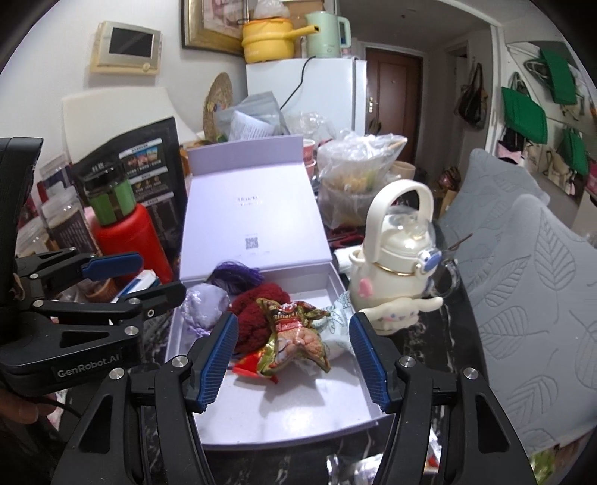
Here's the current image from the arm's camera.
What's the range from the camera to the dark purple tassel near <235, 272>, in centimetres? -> approx. 30 centimetres
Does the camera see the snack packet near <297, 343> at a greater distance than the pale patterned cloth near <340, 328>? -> no
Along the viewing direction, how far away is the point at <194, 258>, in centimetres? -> approx. 32 centimetres
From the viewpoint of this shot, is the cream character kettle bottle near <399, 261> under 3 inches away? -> no
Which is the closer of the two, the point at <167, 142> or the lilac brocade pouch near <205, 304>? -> the lilac brocade pouch near <205, 304>
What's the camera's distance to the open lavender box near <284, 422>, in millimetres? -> approx. 203 millimetres
